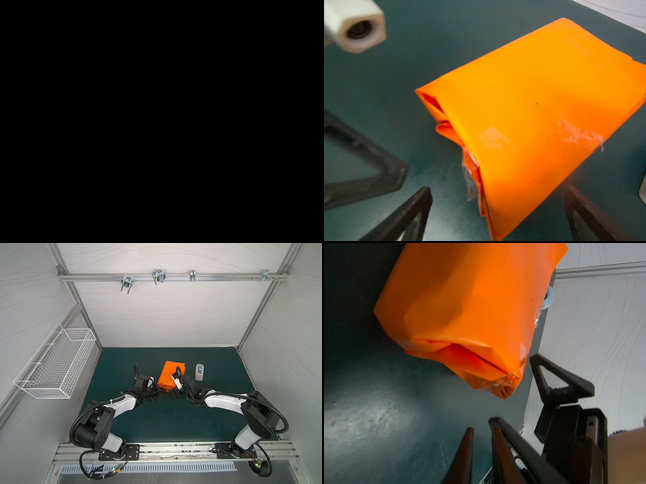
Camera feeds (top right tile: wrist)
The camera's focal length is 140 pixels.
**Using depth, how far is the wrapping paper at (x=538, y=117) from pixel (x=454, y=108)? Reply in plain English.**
roughly 3.2 in

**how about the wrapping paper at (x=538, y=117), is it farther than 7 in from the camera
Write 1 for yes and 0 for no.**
0

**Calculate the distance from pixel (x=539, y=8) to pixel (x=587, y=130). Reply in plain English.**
13.2 in or so.

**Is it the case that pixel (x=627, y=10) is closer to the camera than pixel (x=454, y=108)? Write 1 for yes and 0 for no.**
0

